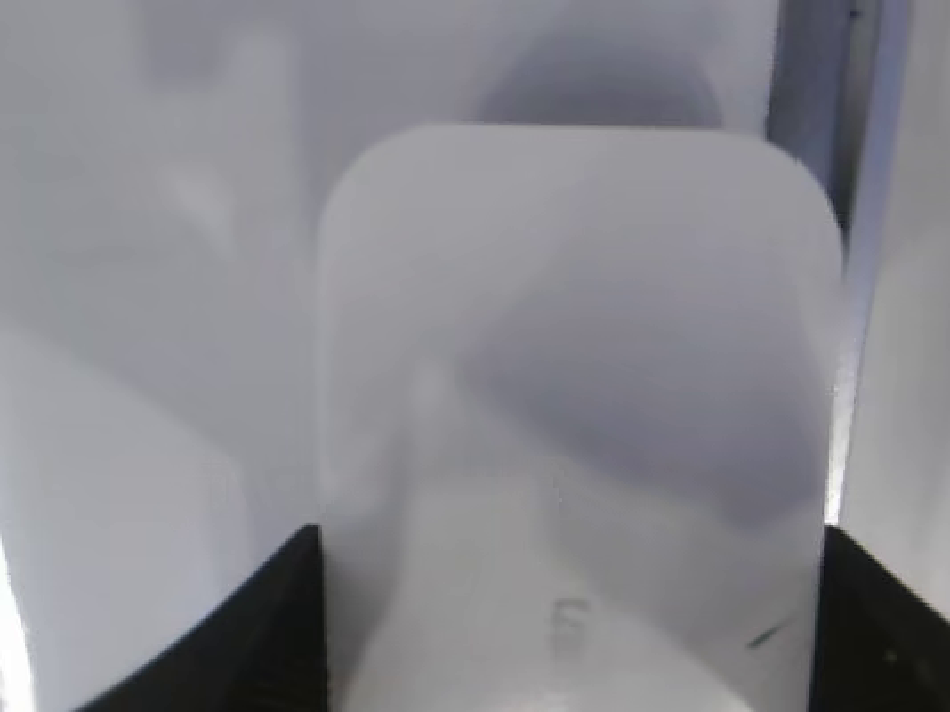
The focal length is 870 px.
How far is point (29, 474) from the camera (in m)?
0.143
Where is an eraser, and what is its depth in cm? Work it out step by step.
Position in the image: (579, 463)
Opposite edges: (322, 489), (822, 489)
Apparent span = 822 - 322 = 500 px
Real span ≈ 6.1 cm
Depth = focal length * real span / apparent span = 870 * 6.1 / 500 = 10.6 cm
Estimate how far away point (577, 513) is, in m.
0.106
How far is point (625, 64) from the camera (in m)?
0.124
